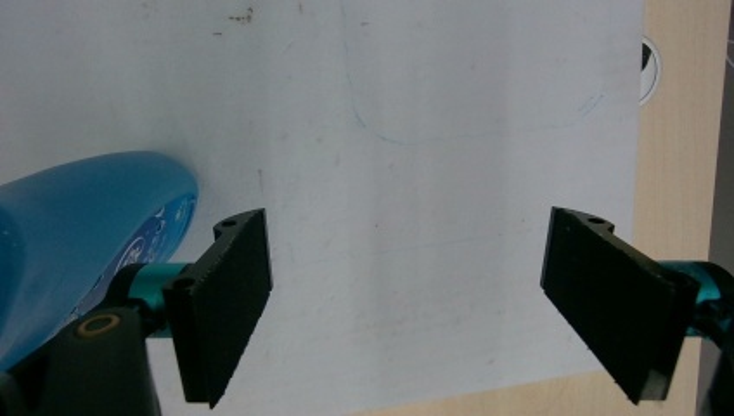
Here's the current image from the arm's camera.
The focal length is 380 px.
Q1. Estimate how far from the lens the point at (307, 269) is.
A1. Approximately 256 millimetres

Q2. Need depth of the point at (244, 361) from the camera.
A2. Approximately 262 millimetres

Q3. Find the distance between the point at (205, 106) and the camera.
A3. Approximately 229 millimetres

Q4. What depth does the camera see the point at (663, 278) at?
A4. Approximately 66 millimetres

Q5. how far away is the point at (442, 292) from the camera in this shot
A5. Approximately 272 millimetres

Q6. What's the depth of the point at (399, 163) in this frame?
A6. Approximately 251 millimetres

